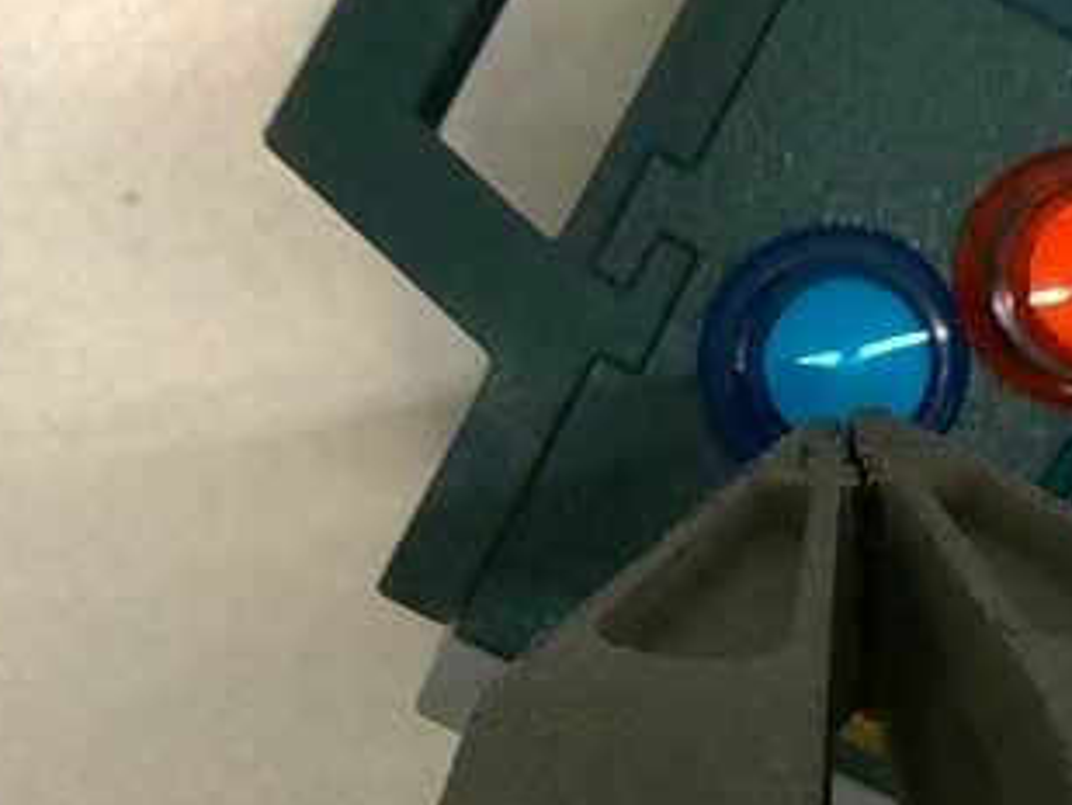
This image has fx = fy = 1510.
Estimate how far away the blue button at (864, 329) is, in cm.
18.0
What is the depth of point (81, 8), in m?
0.258
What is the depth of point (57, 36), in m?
0.258
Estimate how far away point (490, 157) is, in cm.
26.6
